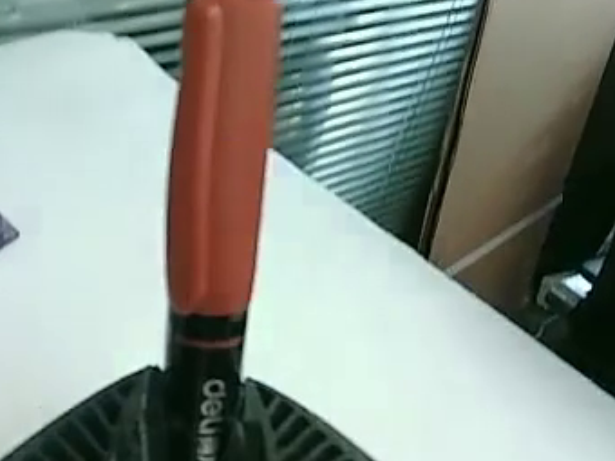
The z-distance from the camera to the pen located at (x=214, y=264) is twelve centimetres.
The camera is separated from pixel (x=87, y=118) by sixty centimetres.
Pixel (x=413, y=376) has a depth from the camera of forty-eight centimetres.
